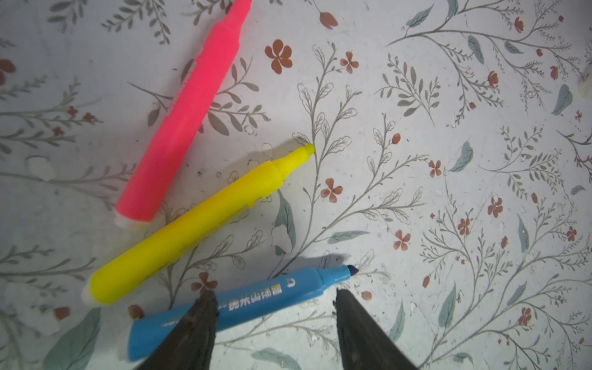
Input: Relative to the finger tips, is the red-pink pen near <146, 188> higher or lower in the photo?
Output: The red-pink pen near <146, 188> is higher in the photo.
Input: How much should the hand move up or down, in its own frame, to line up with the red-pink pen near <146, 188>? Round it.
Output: Up by 4 centimetres.
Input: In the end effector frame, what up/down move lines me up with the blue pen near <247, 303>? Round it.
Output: Down by 1 centimetre.
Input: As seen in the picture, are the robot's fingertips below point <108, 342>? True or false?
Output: False.
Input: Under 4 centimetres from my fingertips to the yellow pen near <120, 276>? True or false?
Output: False.
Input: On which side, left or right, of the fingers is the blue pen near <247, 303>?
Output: Left.
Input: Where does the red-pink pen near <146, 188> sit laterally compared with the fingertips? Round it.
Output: Left by 6 centimetres.
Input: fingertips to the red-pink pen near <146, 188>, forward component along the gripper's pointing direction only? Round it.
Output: 2 centimetres.
